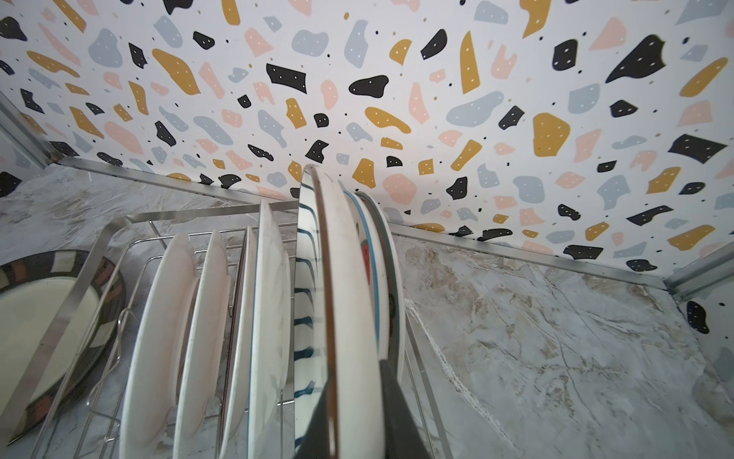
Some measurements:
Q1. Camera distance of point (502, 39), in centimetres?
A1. ~26.7cm

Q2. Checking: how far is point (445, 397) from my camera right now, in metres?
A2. ~0.304m

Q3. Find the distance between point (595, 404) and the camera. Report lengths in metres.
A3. ~0.311m

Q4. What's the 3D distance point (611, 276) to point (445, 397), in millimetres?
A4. ~371mm

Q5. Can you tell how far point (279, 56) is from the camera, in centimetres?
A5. ~32.0cm

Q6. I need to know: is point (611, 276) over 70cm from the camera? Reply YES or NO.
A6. NO

